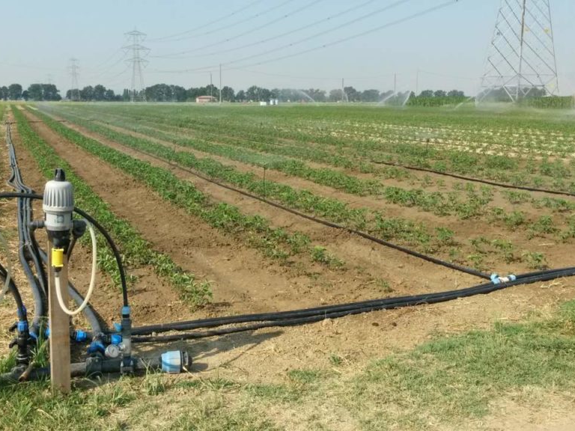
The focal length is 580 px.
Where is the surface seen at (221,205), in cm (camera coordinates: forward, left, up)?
(915, 106, 16)

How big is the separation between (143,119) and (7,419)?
117 feet

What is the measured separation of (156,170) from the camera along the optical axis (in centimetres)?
1297

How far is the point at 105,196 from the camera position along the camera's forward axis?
10772 millimetres

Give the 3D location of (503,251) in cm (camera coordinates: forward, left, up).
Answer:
(725, -267, -44)

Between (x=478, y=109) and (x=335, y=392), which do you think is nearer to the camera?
(x=335, y=392)

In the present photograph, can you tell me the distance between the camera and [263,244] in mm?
7326

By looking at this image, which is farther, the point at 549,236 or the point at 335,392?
the point at 549,236

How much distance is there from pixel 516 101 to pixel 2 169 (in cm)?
4879

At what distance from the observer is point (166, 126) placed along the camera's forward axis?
3016 cm

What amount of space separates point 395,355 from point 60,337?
7.50ft

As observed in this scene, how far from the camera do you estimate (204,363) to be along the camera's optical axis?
13.1ft

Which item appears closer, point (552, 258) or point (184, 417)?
point (184, 417)

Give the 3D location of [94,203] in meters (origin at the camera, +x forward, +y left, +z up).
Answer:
(9.42, 3.19, 0.19)

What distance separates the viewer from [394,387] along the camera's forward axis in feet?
12.0

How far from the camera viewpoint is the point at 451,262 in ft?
22.3

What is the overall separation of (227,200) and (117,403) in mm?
7009

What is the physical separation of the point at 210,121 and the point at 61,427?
31.7m

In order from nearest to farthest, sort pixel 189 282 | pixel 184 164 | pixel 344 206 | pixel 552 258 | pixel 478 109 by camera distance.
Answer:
pixel 189 282 < pixel 552 258 < pixel 344 206 < pixel 184 164 < pixel 478 109

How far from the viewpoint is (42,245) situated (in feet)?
23.0

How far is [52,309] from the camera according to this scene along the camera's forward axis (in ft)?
10.8

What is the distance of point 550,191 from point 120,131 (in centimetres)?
2060

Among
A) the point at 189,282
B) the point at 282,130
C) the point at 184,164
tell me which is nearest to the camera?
the point at 189,282
